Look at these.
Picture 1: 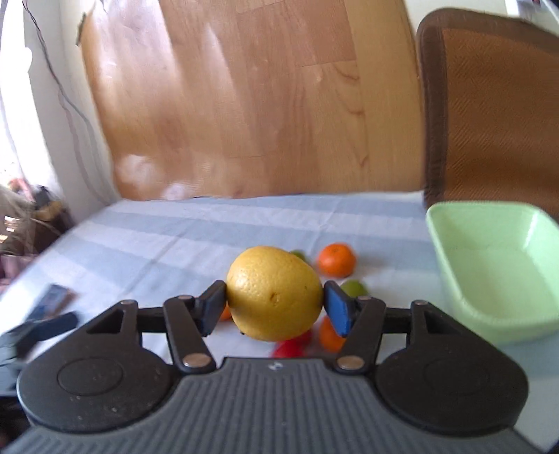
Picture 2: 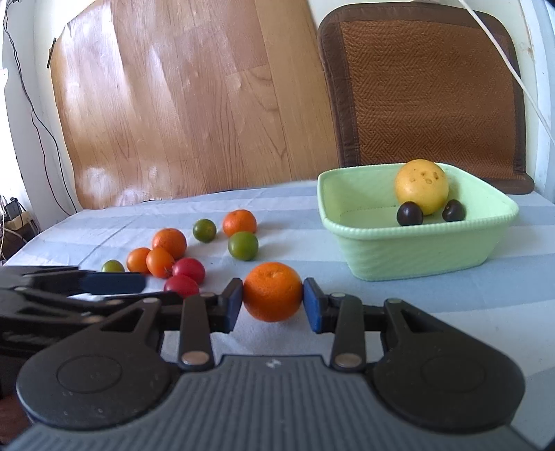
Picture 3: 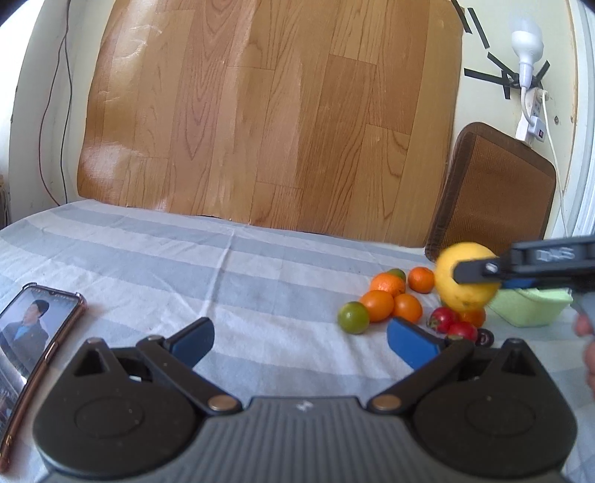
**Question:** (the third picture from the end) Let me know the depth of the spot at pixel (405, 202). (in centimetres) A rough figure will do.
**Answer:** The camera is 38 cm from the spot at pixel (405, 202).

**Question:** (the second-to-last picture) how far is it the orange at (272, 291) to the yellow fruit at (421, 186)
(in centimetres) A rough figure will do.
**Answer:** It comes to 20 cm.

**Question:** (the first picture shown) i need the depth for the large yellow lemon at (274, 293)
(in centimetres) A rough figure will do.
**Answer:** The depth is 11 cm.

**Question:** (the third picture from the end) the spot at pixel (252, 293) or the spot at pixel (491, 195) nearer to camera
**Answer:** Pretty sure it's the spot at pixel (252, 293).

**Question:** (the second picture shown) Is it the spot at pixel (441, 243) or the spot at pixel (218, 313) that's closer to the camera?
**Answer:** The spot at pixel (218, 313), it seems.

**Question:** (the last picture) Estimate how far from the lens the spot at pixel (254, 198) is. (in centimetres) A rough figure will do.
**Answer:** Roughly 50 cm from the viewpoint.

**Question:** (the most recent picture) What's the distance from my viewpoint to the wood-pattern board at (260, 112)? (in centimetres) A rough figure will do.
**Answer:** Its depth is about 44 cm.

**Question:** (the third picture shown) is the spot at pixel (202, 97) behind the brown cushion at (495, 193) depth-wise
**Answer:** no

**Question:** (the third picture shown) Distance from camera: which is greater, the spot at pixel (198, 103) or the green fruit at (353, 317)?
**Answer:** Looks like the spot at pixel (198, 103).

